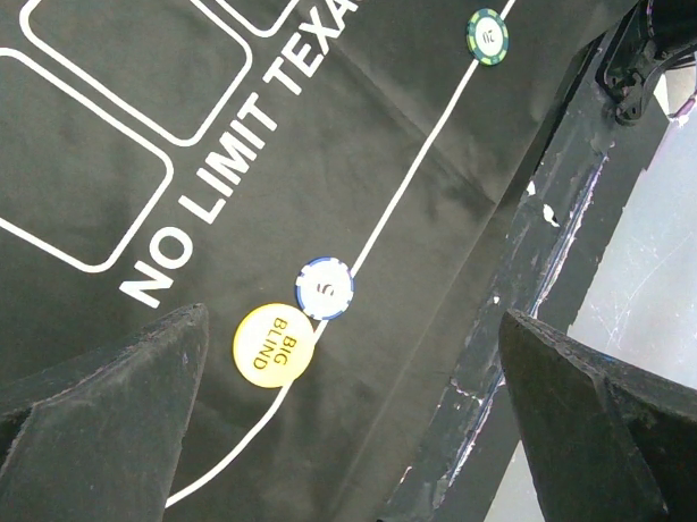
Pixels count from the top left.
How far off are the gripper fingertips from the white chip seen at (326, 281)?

About 6.4 in.

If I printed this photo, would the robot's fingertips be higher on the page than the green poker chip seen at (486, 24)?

No.

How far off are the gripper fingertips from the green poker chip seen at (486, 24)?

About 11.9 in.

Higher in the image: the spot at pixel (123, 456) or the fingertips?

The fingertips.

